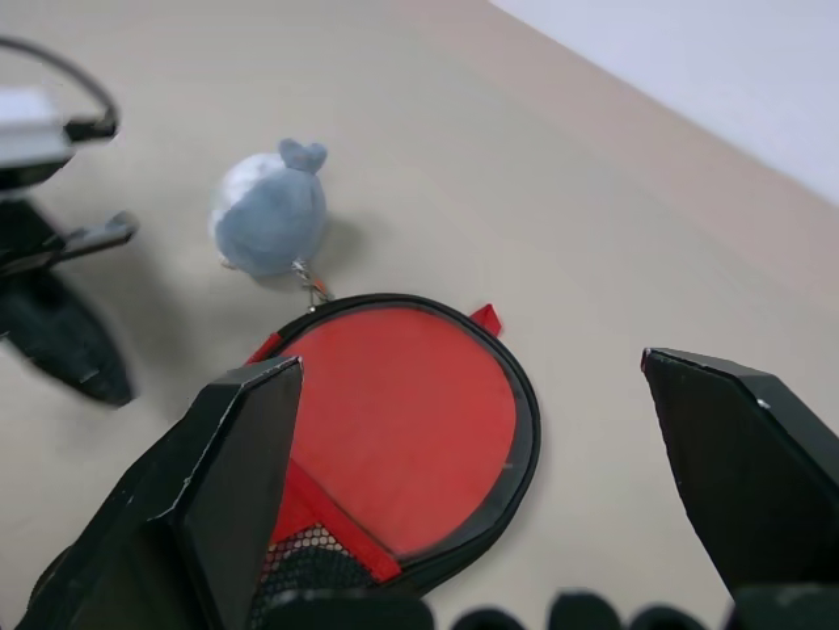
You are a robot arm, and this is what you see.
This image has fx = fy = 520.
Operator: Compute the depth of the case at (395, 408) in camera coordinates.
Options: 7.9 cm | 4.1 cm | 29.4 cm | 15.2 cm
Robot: 29.4 cm
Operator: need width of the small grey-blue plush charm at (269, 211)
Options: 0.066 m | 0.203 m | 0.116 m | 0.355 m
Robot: 0.066 m
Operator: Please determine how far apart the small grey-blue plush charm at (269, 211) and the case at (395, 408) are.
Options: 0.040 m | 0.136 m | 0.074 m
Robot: 0.136 m
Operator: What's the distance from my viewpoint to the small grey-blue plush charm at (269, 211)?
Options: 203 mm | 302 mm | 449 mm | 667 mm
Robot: 302 mm
